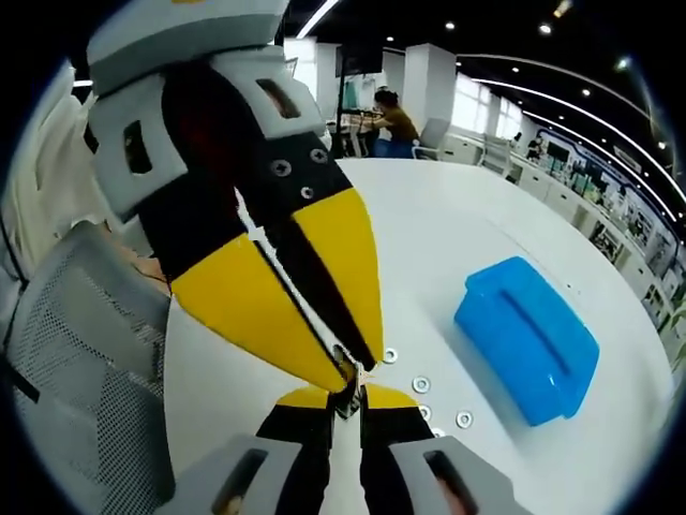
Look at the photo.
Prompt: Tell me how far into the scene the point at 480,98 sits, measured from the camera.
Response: about 114.7 in

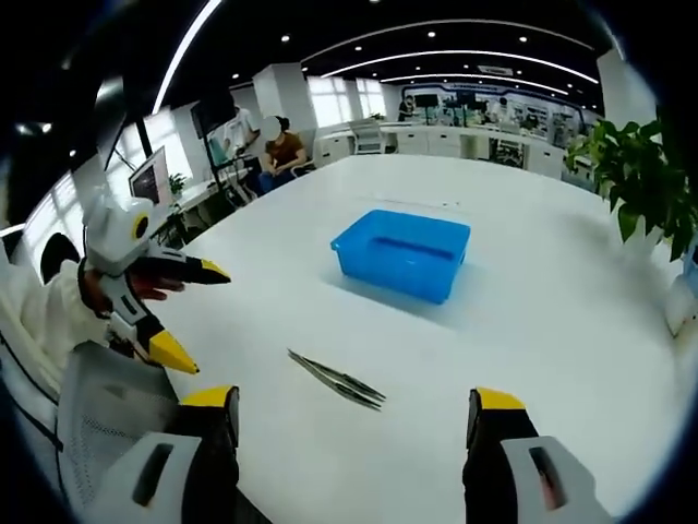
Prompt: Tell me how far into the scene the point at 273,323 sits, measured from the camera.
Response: about 11.3 in

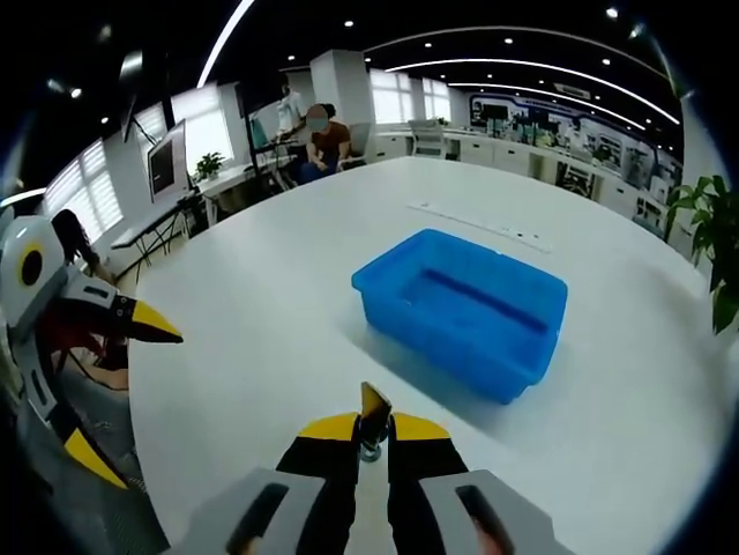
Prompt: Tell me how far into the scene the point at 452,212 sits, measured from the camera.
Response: about 16.8 in

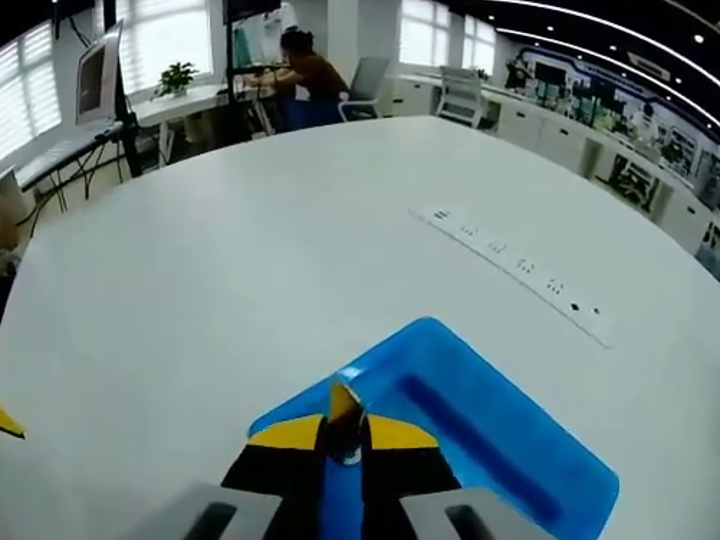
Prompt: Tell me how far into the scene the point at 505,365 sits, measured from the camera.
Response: about 8.4 in

